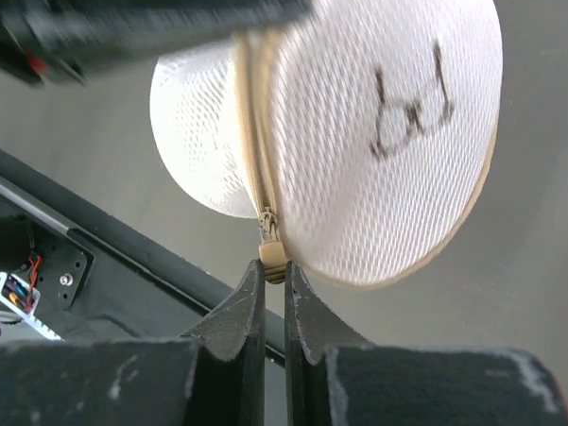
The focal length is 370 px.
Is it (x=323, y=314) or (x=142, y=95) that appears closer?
(x=323, y=314)

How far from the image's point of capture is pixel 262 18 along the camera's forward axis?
4.93 inches

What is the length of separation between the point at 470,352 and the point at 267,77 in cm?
12.2

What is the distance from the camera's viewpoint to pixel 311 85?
14.1 centimetres

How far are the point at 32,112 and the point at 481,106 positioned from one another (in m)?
0.485

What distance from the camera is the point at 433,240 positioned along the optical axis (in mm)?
178

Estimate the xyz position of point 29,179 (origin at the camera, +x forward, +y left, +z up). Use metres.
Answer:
(0.451, 0.311, 0.040)

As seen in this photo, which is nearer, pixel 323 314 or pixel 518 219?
pixel 323 314

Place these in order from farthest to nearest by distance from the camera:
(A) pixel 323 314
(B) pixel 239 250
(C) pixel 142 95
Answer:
(C) pixel 142 95 → (B) pixel 239 250 → (A) pixel 323 314

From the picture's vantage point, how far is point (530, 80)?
0.291 meters

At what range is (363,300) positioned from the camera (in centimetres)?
32.7

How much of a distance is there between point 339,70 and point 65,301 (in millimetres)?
411

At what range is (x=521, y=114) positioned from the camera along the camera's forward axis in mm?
293

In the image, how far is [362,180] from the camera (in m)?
0.159

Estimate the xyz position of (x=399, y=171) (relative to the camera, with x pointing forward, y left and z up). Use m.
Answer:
(0.166, -0.052, 0.019)

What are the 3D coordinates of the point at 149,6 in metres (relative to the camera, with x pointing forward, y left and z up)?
(0.103, 0.037, 0.057)

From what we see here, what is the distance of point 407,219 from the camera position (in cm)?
17.2

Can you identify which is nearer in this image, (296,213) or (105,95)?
(296,213)

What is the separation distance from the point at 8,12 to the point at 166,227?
0.305 metres

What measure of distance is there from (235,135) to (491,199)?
9.69 inches

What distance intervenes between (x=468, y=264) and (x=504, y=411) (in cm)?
30.4

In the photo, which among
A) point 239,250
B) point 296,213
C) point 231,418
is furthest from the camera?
point 239,250

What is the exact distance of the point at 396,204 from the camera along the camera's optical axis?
0.169 m
